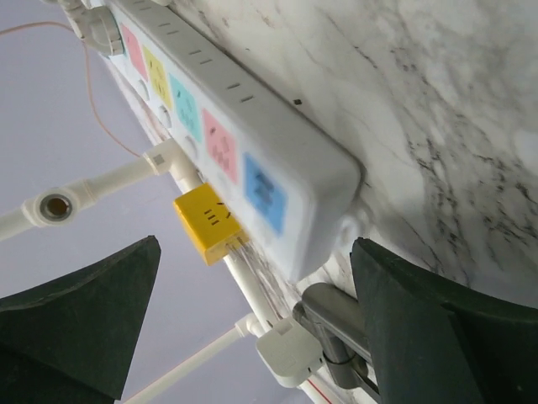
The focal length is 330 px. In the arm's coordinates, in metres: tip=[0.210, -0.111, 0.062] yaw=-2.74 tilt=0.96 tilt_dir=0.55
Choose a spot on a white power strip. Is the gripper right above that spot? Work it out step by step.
White power strip: pixel (287, 181)
Going straight down, the gripper lands at: (287, 228)
Error right in the image: about -0.007 m
Error up in the image: about 0.026 m
Image right, in the arm's axes = (cos(yaw), sin(yaw)) = (cos(-2.74), sin(-2.74)) = (-0.920, -0.391)
Image up, in the arm's axes = (-sin(yaw), cos(yaw)) = (0.391, -0.920)
Move = error right * image right + error up * image up = -0.007 * (-0.920, -0.391) + 0.026 * (0.391, -0.920) = (0.017, -0.021) m
Target = tip + move = (0.210, -0.111) + (0.017, -0.021) = (0.227, -0.132) m
Length of the move = sqrt(0.017^2 + (-0.021)^2) = 0.027 m
Lined up (within 0.02 m)? 0.027 >= 0.02, so no
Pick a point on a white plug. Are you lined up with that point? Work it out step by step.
White plug: pixel (290, 351)
Going straight down, the gripper lands at: (287, 228)
Error right in the image: about 0.025 m
Error up in the image: about -0.175 m
Image right, in the arm's axes = (cos(yaw), sin(yaw)) = (cos(-2.74), sin(-2.74)) = (-0.920, -0.391)
Image up, in the arm's axes = (-sin(yaw), cos(yaw)) = (0.391, -0.920)
Move = error right * image right + error up * image up = 0.025 * (-0.920, -0.391) + (-0.175) * (0.391, -0.920) = (-0.091, 0.151) m
Target = tip + move = (0.210, -0.111) + (-0.091, 0.151) = (0.119, 0.040) m
Length of the move = sqrt((-0.091)^2 + 0.151^2) = 0.176 m
Lined up (within 0.02 m)? 0.176 >= 0.02, so no
